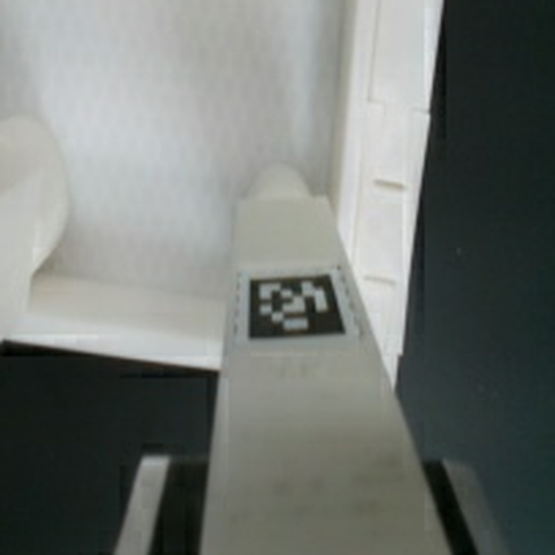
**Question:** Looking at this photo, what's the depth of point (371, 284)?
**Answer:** Around 15.8 centimetres.

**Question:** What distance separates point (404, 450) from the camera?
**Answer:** That's 6.6 centimetres.

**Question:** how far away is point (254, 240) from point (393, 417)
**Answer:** Close to 5.4 centimetres.

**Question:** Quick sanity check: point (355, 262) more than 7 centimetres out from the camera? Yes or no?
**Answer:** yes

